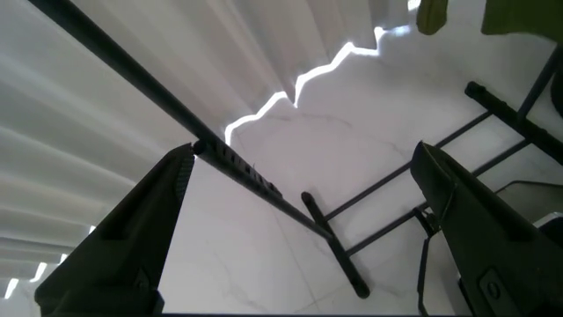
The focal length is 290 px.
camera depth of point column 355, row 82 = 1.225 metres
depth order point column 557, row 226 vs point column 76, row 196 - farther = point column 76, row 196
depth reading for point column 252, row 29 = 1.010 metres
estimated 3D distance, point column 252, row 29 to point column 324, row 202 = 0.680 metres
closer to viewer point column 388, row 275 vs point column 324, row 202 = point column 388, row 275
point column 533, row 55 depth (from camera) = 0.988 metres
